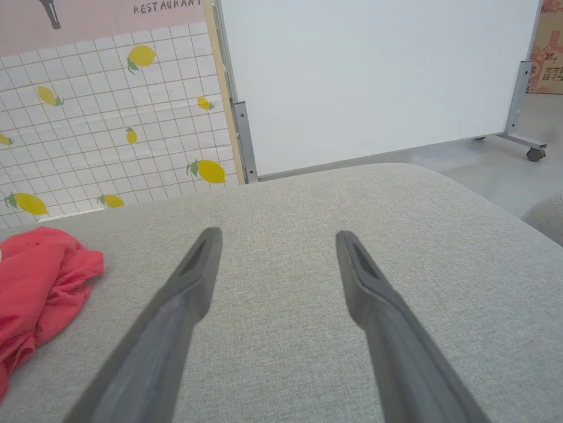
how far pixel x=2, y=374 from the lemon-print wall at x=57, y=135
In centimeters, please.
Estimated: 83.2 cm.
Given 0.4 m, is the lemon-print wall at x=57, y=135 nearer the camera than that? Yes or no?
no
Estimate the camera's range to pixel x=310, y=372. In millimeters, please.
It's 194 mm away.
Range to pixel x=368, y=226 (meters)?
Around 0.328 m.
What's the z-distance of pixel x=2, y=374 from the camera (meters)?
Roughly 0.188 m from the viewpoint.
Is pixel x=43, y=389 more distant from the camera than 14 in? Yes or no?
no
